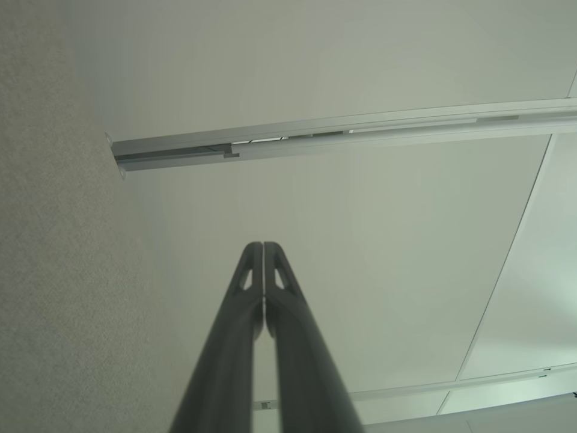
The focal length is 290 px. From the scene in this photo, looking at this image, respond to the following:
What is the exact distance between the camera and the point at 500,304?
1.01m

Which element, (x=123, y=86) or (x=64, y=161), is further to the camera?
(x=123, y=86)

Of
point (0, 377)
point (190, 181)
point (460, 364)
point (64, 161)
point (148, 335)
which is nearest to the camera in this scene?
point (0, 377)

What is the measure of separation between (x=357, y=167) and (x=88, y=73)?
59.0cm

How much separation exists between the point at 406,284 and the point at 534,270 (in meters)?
0.41

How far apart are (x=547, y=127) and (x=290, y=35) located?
615 millimetres

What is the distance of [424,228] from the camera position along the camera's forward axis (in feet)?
2.69

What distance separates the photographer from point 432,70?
0.63 metres

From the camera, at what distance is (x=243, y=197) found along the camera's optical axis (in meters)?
0.71

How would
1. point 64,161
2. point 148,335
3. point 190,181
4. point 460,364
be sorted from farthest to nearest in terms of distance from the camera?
point 460,364 > point 190,181 > point 148,335 > point 64,161

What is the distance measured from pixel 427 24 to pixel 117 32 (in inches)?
22.77

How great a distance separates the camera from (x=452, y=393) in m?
1.28

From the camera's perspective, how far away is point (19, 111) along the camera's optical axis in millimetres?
191

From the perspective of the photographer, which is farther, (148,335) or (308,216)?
(308,216)

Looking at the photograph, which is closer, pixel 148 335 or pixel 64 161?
pixel 64 161

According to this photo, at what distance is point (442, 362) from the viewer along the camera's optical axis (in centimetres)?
115.4

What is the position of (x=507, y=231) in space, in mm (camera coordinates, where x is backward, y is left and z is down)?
(-856, -615, 43)

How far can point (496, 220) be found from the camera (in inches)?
32.76

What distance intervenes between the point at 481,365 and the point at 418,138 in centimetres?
106.0

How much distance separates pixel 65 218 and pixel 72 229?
0.43 inches

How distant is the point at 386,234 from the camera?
81.7cm

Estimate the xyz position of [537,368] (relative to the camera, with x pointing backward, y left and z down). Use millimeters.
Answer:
(-1274, -1078, 657)

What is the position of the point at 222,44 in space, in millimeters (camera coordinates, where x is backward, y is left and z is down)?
(-548, 123, -320)
